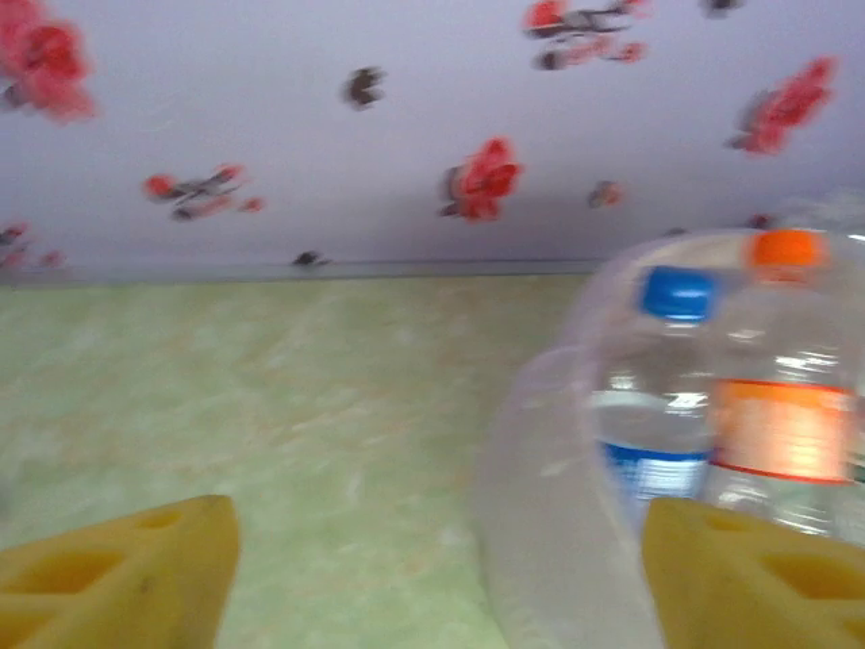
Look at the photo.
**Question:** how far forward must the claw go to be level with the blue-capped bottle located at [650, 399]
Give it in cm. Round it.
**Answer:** About 13 cm.

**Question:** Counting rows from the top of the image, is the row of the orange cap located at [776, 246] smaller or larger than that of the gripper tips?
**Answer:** Smaller.

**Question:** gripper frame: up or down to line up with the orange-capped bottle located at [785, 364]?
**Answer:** Down.

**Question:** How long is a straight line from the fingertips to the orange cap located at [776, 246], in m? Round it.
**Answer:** About 0.23 m.

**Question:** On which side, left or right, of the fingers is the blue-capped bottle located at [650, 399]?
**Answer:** Right.

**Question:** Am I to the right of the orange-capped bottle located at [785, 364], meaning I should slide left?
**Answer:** Nope.

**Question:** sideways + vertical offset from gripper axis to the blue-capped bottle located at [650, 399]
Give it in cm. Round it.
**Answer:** 10 cm right, 8 cm down.

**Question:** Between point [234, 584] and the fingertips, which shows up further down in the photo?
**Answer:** Point [234, 584].

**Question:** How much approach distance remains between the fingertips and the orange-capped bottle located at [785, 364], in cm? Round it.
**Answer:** About 14 cm.

